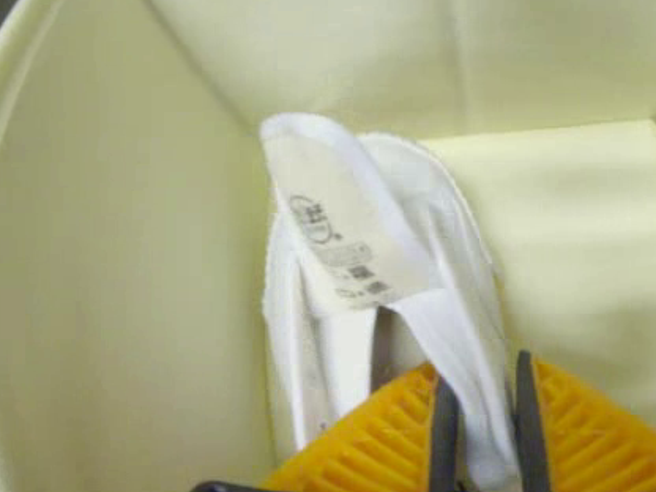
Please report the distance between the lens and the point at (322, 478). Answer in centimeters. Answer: Roughly 9.1 cm.
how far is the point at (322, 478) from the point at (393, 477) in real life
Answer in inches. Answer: 0.5 in or so.
